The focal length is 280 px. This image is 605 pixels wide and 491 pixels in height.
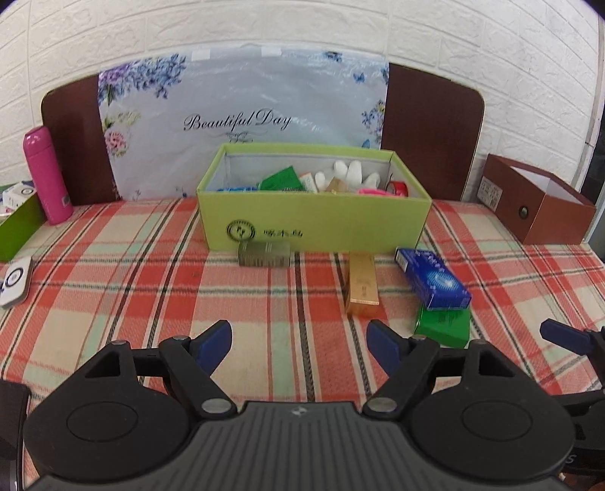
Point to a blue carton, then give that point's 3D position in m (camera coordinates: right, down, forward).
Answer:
[433, 278], at (0.149, 0.025, 0.284)

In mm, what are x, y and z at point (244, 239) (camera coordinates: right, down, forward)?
(-65, -19, 337)

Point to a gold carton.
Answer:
(363, 283)

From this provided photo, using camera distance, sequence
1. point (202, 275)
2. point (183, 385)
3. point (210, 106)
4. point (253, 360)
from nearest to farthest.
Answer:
point (183, 385)
point (253, 360)
point (202, 275)
point (210, 106)

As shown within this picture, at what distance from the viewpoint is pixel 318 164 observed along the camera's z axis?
43.0 cm

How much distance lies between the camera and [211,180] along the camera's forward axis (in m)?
0.34

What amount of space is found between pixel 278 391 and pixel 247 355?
4.6 centimetres

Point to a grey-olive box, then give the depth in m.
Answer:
(265, 254), 0.318 m

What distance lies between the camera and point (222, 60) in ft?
1.09

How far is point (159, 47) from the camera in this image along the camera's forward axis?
317 millimetres

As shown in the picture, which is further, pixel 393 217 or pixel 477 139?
pixel 477 139

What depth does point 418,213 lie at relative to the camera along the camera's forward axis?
317 mm

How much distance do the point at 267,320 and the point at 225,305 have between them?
0.05 m

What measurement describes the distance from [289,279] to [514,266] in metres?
0.36

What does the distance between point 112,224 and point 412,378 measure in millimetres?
470

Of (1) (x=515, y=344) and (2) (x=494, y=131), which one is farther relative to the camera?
(2) (x=494, y=131)

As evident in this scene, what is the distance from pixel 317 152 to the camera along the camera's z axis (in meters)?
0.42

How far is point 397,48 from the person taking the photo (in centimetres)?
35.0

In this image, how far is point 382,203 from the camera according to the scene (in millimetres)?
305

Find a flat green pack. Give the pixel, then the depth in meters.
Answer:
(444, 325), 0.253 meters

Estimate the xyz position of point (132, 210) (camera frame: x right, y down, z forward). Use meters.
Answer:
(-0.287, -0.078, 0.421)

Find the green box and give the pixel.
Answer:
[314,223]
